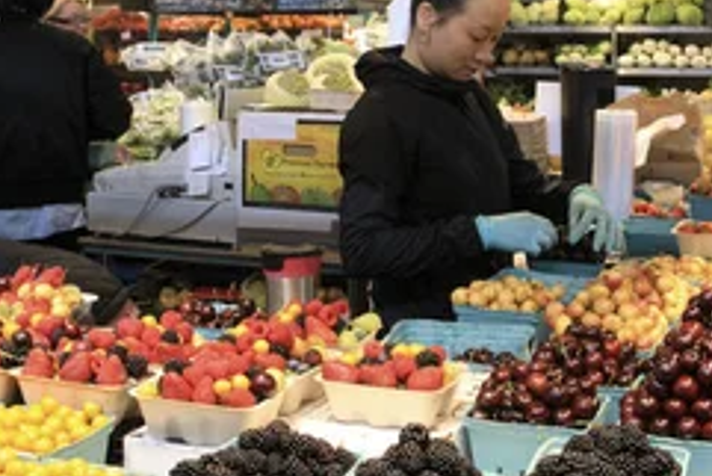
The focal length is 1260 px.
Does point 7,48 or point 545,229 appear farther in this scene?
point 7,48

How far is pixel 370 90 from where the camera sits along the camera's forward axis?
11.3 feet

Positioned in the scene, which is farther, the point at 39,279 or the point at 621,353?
the point at 39,279

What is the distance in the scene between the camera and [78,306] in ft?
10.7

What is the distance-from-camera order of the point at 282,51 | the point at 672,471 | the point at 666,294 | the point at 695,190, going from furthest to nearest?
the point at 282,51
the point at 695,190
the point at 666,294
the point at 672,471

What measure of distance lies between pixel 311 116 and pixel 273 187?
1.15ft

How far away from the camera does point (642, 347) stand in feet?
9.27

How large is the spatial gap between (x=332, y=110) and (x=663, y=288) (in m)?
2.26

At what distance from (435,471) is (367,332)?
3.01 ft

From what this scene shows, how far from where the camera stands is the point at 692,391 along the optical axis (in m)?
2.29

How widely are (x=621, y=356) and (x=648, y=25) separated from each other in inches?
324

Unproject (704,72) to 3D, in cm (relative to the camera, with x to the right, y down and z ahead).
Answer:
(275, -132, 1006)

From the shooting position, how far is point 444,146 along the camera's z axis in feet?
11.1

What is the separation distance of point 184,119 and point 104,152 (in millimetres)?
390

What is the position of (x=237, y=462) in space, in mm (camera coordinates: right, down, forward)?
(-200, 375, 2144)

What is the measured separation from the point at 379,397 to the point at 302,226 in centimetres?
261

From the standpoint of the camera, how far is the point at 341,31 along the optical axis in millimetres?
10815

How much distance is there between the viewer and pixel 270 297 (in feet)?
14.0

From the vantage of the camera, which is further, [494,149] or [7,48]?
[7,48]

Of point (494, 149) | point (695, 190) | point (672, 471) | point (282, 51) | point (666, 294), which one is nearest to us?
point (672, 471)

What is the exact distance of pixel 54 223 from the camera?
480 centimetres

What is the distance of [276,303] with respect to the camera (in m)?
4.21

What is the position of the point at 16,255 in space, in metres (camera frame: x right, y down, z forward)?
(-1.11, 0.06, 4.07)
